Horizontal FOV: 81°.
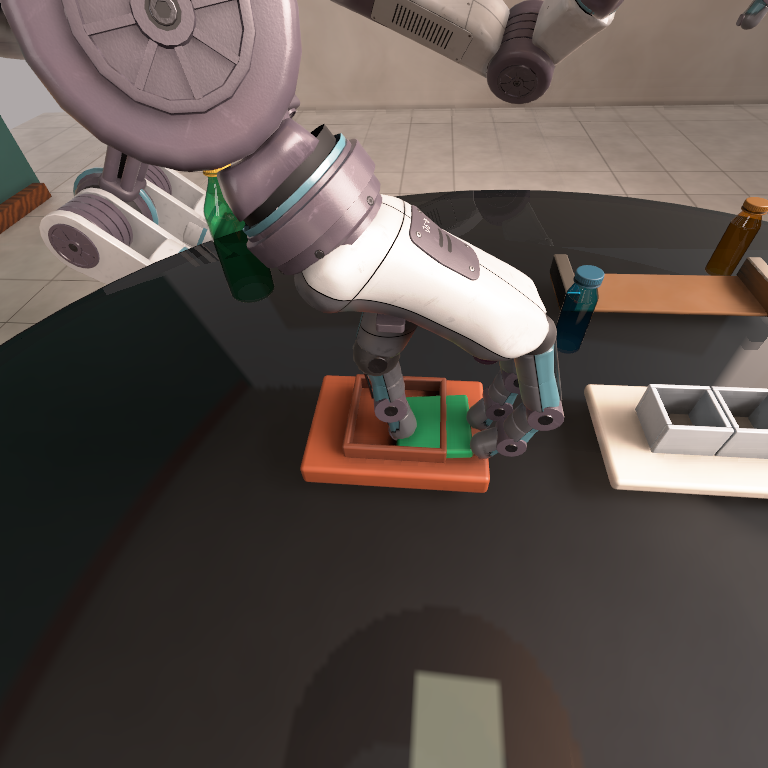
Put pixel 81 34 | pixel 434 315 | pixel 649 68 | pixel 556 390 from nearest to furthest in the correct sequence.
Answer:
pixel 81 34 < pixel 434 315 < pixel 556 390 < pixel 649 68

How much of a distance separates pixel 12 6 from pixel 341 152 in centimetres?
9.9

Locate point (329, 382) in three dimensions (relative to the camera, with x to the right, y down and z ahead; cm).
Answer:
(-4.8, -0.1, 38.8)

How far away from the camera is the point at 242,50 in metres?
0.132

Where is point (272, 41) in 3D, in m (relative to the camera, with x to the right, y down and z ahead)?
(-0.034, -0.105, 0.136)

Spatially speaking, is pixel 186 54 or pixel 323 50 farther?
pixel 323 50

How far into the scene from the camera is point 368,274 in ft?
0.621

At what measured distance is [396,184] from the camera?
2550mm

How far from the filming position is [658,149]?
108.72 inches

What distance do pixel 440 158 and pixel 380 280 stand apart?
2.962 m

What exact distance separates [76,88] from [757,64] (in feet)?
15.036

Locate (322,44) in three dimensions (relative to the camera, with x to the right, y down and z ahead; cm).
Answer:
(-45.3, -250.0, 327.1)

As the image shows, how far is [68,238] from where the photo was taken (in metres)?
0.723

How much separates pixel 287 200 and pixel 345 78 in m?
3.973

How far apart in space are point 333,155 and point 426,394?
23.2 cm

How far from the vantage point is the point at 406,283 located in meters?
0.199

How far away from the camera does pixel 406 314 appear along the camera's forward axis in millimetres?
214

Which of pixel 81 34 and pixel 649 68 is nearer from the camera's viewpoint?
pixel 81 34

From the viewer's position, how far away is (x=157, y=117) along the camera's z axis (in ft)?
0.439

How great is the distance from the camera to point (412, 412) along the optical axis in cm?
32.3

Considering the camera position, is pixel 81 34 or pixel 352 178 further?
pixel 352 178

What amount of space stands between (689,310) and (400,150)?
9.385 feet

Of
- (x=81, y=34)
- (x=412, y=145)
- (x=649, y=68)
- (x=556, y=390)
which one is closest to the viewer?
(x=81, y=34)
